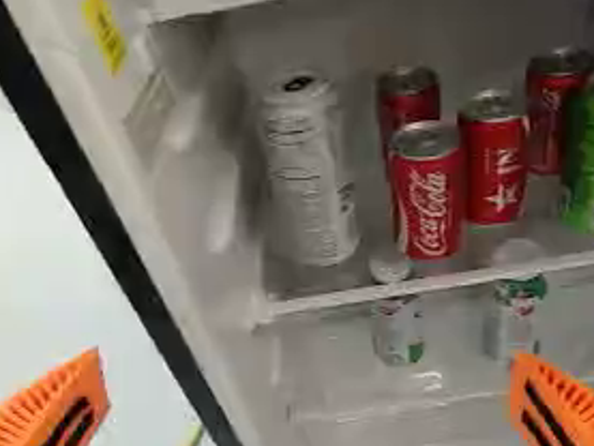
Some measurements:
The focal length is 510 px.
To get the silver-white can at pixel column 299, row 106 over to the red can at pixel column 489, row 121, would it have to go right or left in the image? Right
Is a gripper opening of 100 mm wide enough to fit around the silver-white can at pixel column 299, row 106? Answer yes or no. Yes
